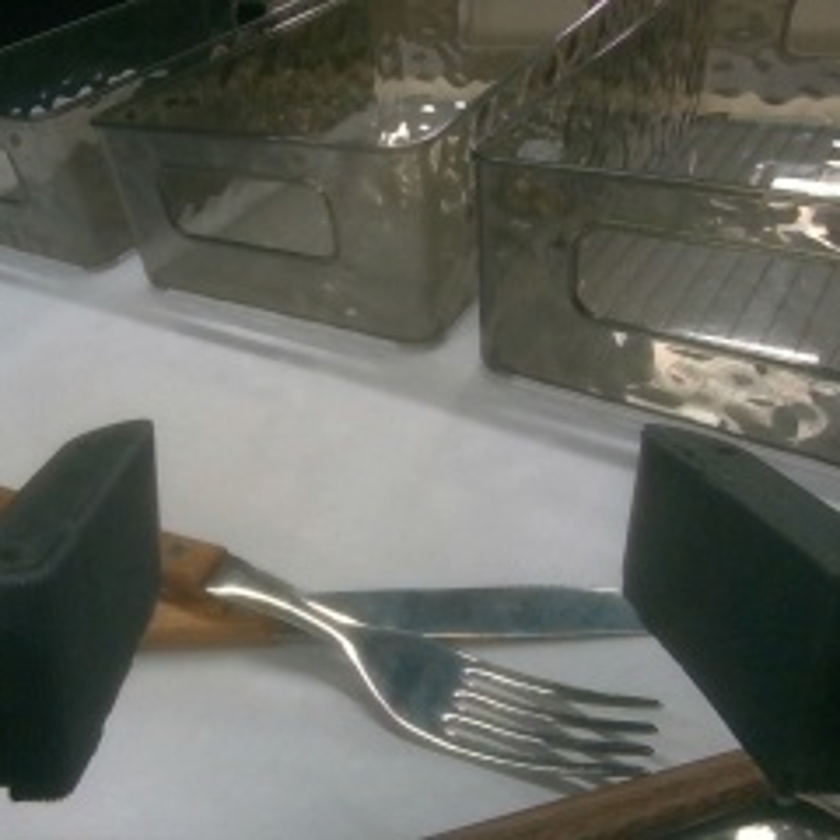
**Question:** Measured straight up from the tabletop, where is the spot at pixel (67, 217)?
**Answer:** 28 mm

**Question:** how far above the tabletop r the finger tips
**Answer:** 86 mm

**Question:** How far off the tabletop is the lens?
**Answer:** 163 mm

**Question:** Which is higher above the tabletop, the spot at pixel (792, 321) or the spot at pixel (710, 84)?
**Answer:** the spot at pixel (792, 321)

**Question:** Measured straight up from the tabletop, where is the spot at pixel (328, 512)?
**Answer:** 0 mm

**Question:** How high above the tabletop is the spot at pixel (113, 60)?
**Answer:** 47 mm

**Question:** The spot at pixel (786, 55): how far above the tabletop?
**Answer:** 34 mm

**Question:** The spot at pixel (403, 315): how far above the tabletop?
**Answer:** 16 mm

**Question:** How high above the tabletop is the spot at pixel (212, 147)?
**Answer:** 72 mm

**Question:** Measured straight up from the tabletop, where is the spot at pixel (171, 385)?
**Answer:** 0 mm

